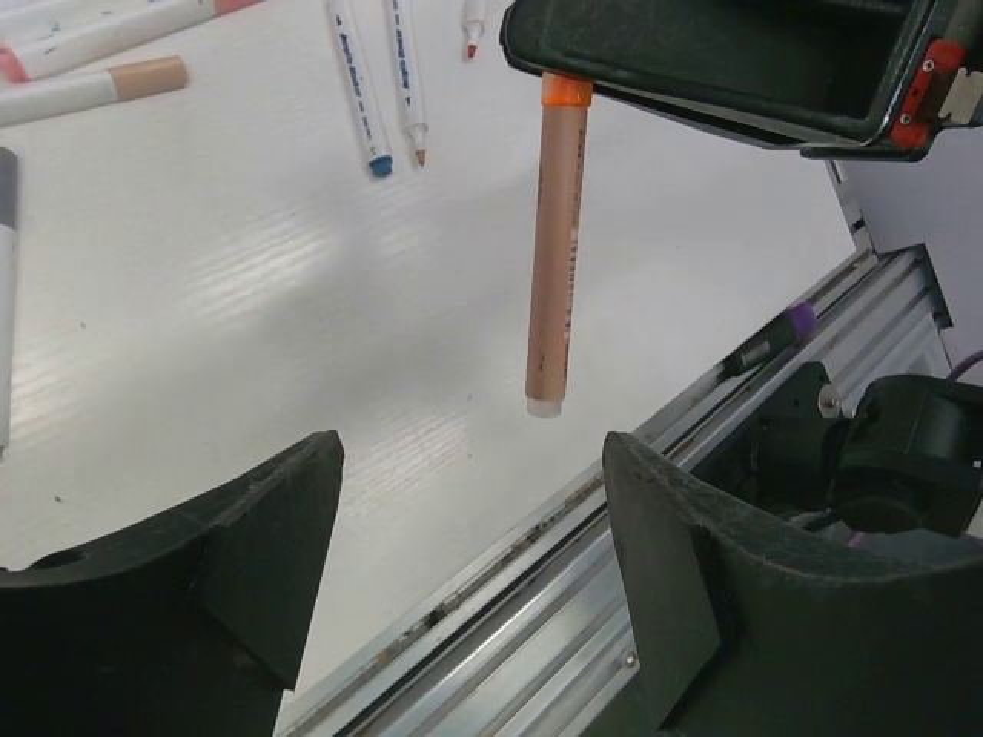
How wide is the pen from the gripper's point of view, in centimetres? Leave out the unit.
1.0
I need the length of the pen. (Unit: centimetres) Leave out the unit.
8.7
What is the Euclidean distance between the pen seen at (x=552, y=261) and the metal rail seen at (x=572, y=581), in centimetres? Leave out the unit.
26.2
